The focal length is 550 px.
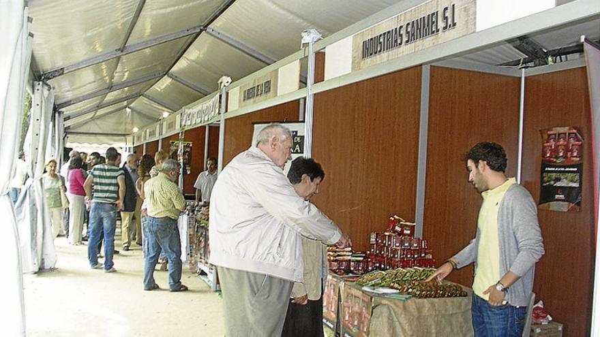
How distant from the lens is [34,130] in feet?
21.3

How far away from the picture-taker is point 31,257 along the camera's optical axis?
6797 millimetres

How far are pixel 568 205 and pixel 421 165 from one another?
1.07m

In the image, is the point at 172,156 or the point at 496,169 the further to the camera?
the point at 172,156

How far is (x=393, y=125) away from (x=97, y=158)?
7396 mm

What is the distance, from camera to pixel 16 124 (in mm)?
3205

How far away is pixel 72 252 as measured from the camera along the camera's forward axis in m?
8.97

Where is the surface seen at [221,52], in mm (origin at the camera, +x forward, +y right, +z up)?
(8008, -1144, 1709)

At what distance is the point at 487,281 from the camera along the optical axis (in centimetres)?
280

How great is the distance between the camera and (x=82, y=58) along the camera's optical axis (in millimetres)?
7172

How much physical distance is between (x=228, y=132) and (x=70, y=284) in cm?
263

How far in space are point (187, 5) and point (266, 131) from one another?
3392mm

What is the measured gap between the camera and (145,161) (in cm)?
785

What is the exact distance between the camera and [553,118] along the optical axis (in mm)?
3932

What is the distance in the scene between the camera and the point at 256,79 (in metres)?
5.23

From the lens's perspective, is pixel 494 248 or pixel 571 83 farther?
pixel 571 83

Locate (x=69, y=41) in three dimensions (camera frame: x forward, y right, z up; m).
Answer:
(5.90, -2.49, 1.37)

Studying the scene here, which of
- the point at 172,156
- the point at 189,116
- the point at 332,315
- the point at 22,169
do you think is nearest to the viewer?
the point at 332,315

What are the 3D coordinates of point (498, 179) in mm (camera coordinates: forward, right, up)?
(2814, 1024, -56)

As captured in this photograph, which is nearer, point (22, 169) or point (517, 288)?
point (517, 288)

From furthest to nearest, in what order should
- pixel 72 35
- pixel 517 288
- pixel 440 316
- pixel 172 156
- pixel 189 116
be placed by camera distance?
pixel 172 156 > pixel 189 116 > pixel 72 35 > pixel 440 316 > pixel 517 288

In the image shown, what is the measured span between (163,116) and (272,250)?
9.98 meters

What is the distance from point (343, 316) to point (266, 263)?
3.33 feet
